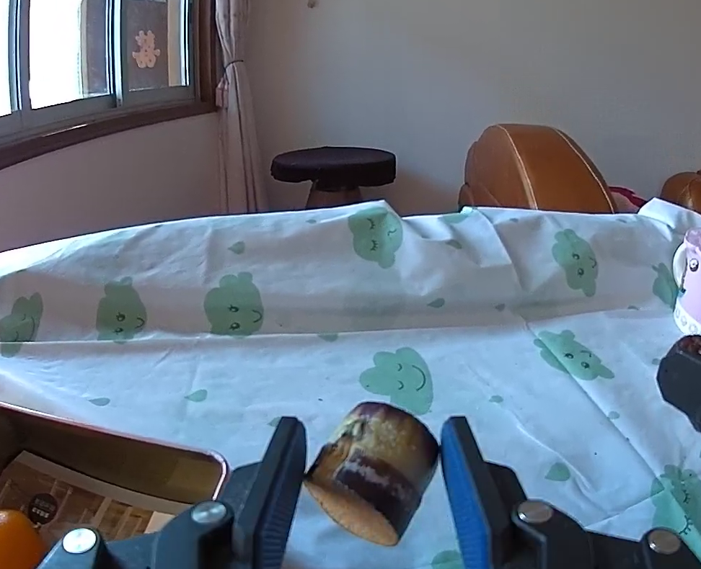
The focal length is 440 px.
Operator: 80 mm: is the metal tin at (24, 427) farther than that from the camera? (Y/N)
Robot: Y
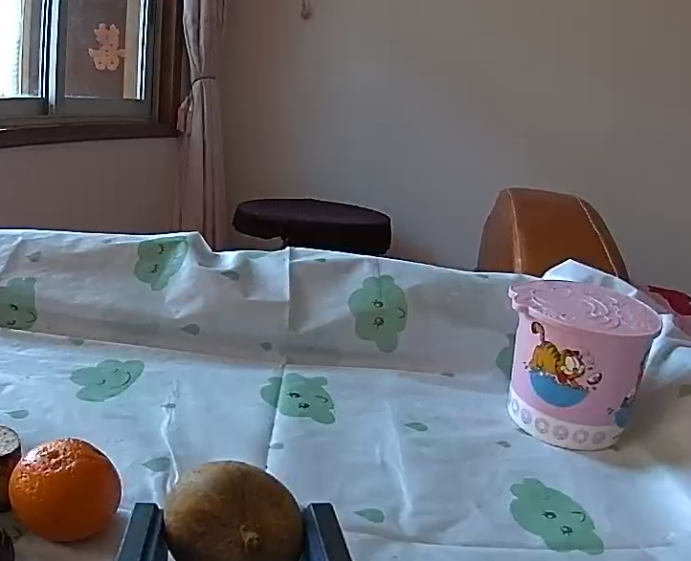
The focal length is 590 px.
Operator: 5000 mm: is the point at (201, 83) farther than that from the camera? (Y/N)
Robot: N
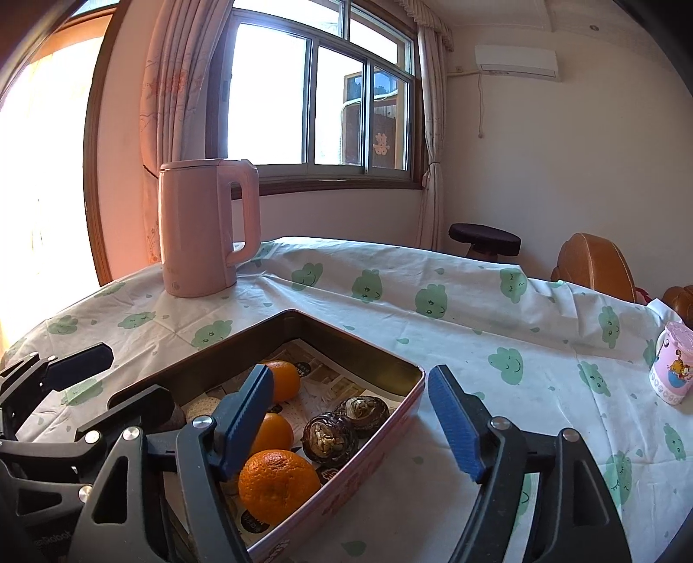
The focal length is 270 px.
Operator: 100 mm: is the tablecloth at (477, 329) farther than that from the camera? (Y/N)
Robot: Y
